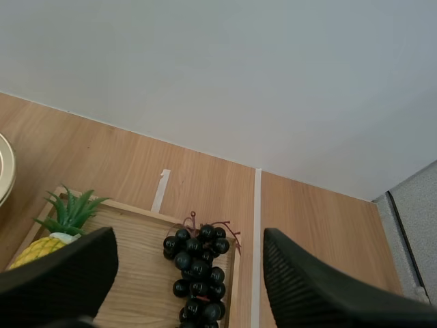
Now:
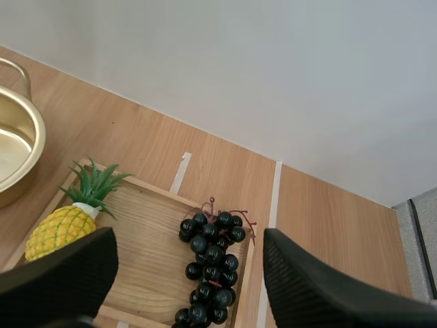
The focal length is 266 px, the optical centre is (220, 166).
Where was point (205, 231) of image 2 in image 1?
[189, 246]
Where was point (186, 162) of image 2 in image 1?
[166, 179]
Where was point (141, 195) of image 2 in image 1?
[121, 218]
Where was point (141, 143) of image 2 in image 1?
[118, 165]
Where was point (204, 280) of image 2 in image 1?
[192, 296]
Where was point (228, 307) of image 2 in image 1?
[218, 321]
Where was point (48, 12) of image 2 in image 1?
[10, 45]
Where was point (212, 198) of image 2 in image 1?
[192, 212]
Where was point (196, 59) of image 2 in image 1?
[164, 78]
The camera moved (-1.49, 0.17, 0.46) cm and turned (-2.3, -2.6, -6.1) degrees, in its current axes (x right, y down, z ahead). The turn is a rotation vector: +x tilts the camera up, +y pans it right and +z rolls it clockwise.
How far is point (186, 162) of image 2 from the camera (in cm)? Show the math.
In image 1: (166, 179)
Lens distortion: small
With the camera's turn undone = (166, 179) rotated by (2.3, 2.6, 6.1) degrees = (178, 163)
Disparity in x = 178 - 186 = -8 px, too small to triangulate
Estimated depth ≈ 42.9 cm
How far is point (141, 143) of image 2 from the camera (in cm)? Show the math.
In image 1: (118, 165)
Lens distortion: small
With the camera's turn undone = (118, 165) rotated by (2.3, 2.6, 6.1) degrees = (133, 144)
Disparity in x = 133 - 141 = -8 px, too small to triangulate
Estimated depth ≈ 41.9 cm
